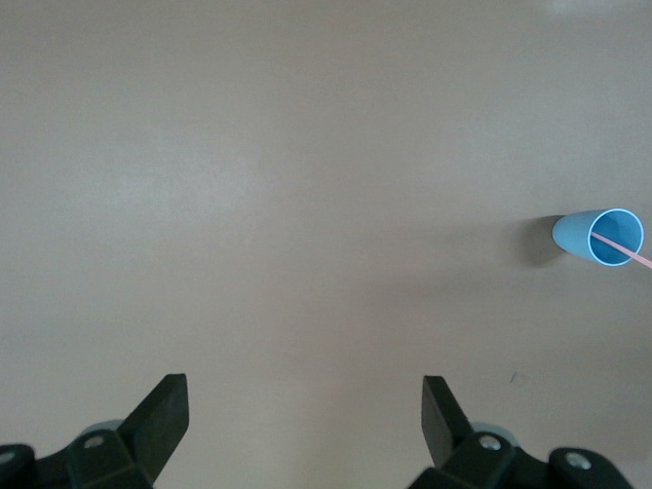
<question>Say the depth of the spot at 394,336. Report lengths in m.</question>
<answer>About 0.640 m.</answer>
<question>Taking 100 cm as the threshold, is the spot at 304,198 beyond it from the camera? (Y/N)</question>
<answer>N</answer>
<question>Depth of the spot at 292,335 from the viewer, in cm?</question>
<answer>Maybe 63.6 cm.</answer>
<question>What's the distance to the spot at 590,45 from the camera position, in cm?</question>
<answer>Depth: 59.9 cm.</answer>
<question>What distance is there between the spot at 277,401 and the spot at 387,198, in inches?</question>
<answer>My estimate is 14.6 in.</answer>
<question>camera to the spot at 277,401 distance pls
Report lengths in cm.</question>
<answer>64.6 cm, roughly.</answer>
